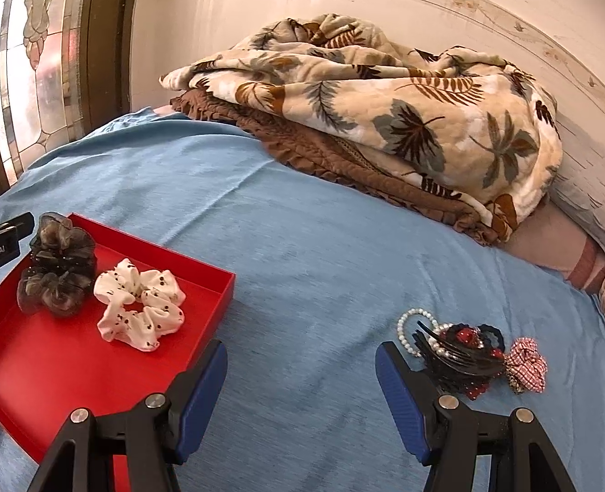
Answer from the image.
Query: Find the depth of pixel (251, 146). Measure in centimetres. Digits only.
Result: 52.8
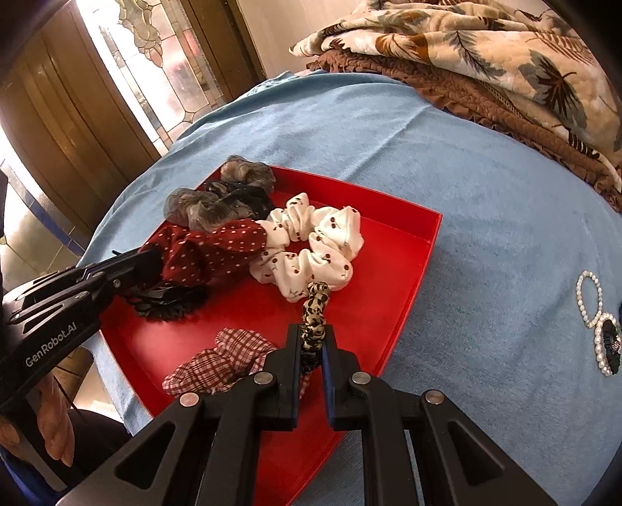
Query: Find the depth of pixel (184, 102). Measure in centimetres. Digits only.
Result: 66.5
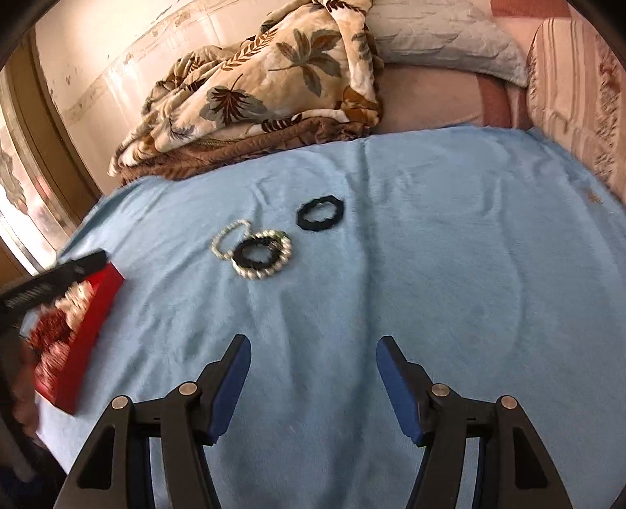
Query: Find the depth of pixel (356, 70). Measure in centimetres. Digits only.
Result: 36.6
